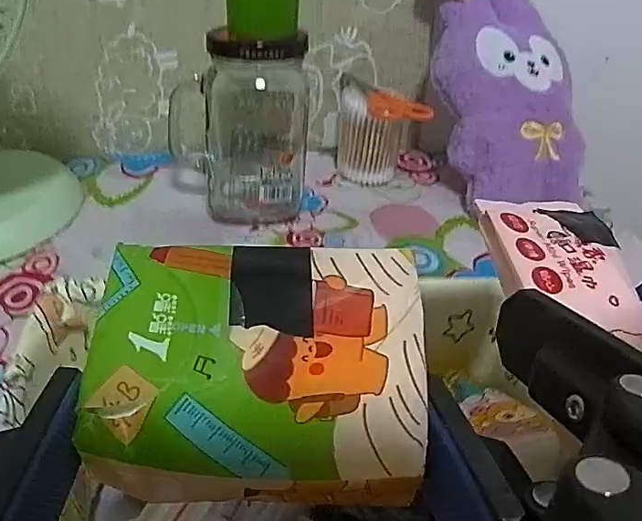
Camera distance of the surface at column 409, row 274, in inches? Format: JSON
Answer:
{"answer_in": 4.8}
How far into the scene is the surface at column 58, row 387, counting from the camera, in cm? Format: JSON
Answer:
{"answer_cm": 10.0}
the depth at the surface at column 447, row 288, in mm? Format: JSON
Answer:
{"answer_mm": 213}
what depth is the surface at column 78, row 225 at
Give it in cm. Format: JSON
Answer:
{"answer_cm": 40.2}
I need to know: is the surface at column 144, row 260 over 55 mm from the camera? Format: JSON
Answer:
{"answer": true}
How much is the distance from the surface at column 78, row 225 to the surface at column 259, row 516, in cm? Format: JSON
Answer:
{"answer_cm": 31.1}
